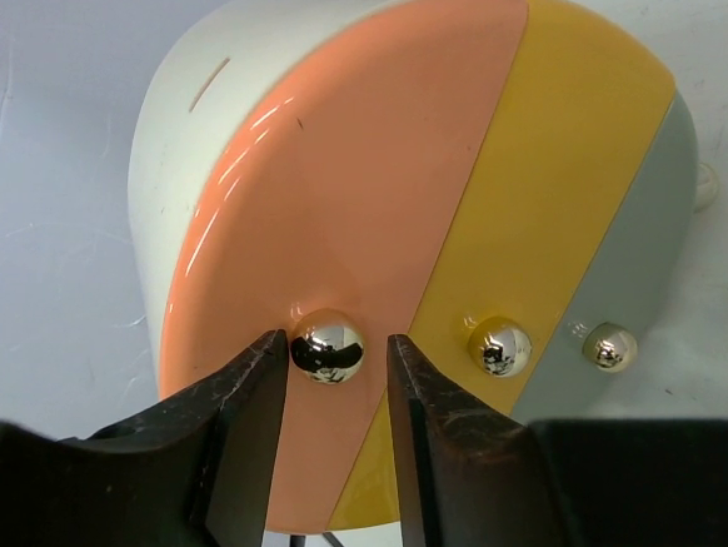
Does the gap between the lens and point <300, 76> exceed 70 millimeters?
yes
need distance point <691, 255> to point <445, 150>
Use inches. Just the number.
7.3
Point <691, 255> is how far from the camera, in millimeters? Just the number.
258
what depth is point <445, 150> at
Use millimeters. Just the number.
148
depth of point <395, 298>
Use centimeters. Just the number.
16.4
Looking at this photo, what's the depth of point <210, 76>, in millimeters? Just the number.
175
